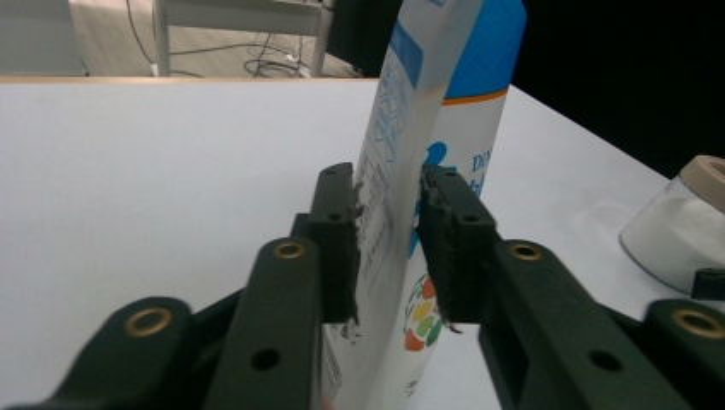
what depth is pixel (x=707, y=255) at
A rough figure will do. 29 cm
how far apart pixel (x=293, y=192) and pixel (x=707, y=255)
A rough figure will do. 33 cm
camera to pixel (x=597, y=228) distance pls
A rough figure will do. 36 cm
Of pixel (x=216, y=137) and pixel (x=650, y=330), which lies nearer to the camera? pixel (x=650, y=330)
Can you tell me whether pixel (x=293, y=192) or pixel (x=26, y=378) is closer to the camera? pixel (x=26, y=378)
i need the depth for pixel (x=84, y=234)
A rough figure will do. 20 cm
